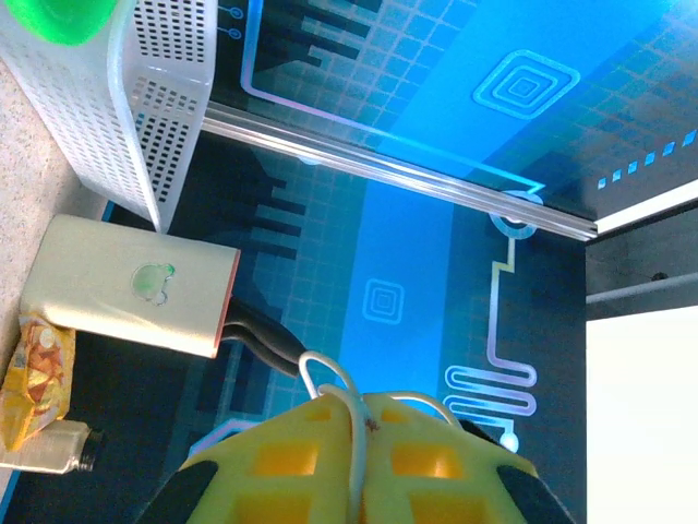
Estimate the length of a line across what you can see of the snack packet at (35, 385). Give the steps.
Real size ≈ 11.3 cm
Opposite edges: (30, 436), (43, 320)
Size in pixels = √((43 − 30)² + (436 − 320)²) = 117 px
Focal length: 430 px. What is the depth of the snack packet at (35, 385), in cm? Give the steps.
Depth = focal length × real size ÷ size in pixels = 430 × 11.3 ÷ 117 = 41.5 cm
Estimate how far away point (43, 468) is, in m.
0.42
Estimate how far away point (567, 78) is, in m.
0.58
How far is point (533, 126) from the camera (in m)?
0.69
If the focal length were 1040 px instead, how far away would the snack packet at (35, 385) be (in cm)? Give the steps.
Depth = focal length × real size ÷ size in pixels = 1040 × 11.3 ÷ 117 = 100.4 cm
